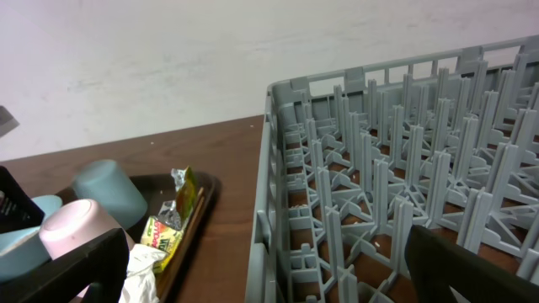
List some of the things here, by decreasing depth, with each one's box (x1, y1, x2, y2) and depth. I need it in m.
1. dark brown tray: [56, 172, 221, 302]; 0.435 m
2. gray plastic dish rack: [245, 35, 539, 303]; 0.385 m
3. blue cup: [72, 160, 147, 230]; 0.335 m
4. blue cup: [0, 195, 62, 283]; 0.311 m
5. yellow snack wrapper: [141, 216, 184, 274]; 0.308 m
6. pink cup: [39, 199, 134, 260]; 0.263 m
7. white crumpled tissue: [119, 244, 167, 303]; 0.260 m

